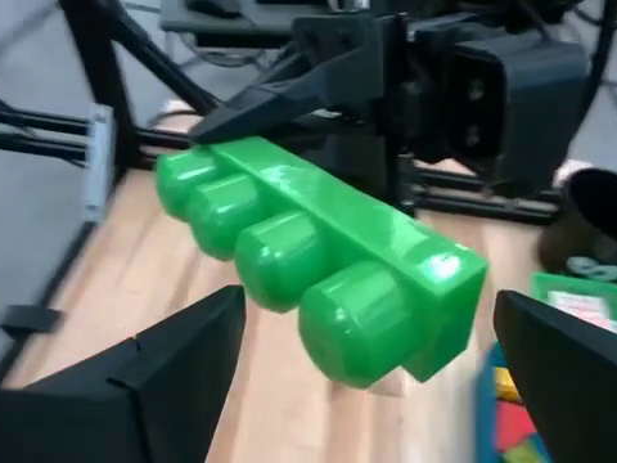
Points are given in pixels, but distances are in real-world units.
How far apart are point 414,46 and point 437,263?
0.389 ft

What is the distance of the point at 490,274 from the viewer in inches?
22.12

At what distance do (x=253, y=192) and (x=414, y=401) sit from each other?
0.39 metres

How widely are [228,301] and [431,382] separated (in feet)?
1.39

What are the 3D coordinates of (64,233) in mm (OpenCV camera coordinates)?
(-312, 3, 552)

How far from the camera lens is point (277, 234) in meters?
0.11

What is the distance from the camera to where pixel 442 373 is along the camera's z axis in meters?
0.47

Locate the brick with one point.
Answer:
(321, 275)

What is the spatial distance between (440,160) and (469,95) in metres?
0.04

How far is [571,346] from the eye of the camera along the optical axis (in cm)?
7.4

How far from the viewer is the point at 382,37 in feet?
0.52

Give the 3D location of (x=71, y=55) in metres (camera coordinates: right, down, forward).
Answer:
(-1.322, -0.981, 2.400)

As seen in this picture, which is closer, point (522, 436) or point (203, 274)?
point (522, 436)

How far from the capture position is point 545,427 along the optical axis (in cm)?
8.3

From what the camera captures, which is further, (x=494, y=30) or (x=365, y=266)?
(x=494, y=30)

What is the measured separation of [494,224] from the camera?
24.46 inches

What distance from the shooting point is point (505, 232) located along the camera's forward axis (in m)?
0.61

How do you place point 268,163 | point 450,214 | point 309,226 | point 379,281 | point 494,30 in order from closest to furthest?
1. point 379,281
2. point 309,226
3. point 268,163
4. point 494,30
5. point 450,214
